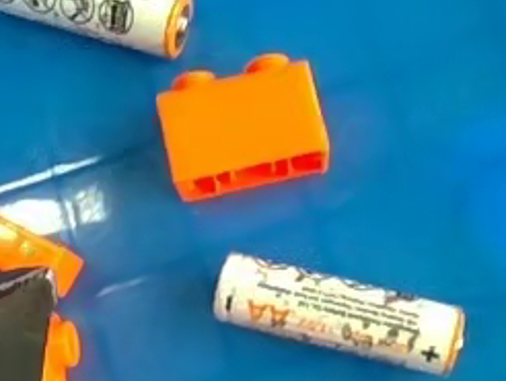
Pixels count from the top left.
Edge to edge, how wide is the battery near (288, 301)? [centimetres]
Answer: 1.3 cm
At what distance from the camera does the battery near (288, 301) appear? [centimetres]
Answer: 15.5 cm
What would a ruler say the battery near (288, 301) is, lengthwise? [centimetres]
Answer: 4.7 cm
